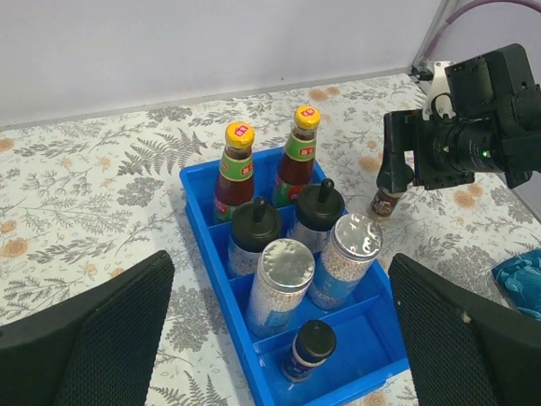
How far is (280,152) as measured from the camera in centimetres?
59.9

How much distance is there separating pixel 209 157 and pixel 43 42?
296mm

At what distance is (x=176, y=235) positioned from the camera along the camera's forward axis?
59.3cm

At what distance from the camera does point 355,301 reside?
1.800ft

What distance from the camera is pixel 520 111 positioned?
0.359 metres

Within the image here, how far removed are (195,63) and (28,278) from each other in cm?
44.7

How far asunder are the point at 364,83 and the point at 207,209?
1.650 ft

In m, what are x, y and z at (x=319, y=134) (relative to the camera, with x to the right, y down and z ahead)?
(0.094, -0.130, 0.765)

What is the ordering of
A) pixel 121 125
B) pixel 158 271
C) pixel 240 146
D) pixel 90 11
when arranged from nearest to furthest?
1. pixel 158 271
2. pixel 240 146
3. pixel 90 11
4. pixel 121 125

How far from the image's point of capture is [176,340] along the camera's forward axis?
19.70 inches

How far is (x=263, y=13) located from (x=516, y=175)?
20.57 inches

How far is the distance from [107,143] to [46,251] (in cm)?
21.4

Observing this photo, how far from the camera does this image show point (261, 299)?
1.416ft

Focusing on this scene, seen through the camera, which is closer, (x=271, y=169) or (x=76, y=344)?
(x=76, y=344)

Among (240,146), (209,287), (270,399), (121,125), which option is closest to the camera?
(270,399)

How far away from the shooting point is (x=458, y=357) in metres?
0.089

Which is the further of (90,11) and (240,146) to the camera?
(90,11)

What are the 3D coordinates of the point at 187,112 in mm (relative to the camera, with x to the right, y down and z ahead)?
(-154, -168, 756)

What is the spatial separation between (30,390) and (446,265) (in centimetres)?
63.9

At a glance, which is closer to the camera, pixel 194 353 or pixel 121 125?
pixel 194 353

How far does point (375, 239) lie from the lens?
1.443ft

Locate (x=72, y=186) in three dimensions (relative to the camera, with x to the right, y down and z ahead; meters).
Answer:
(-0.301, -0.025, 0.622)

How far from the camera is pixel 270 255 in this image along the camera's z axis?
16.14 inches
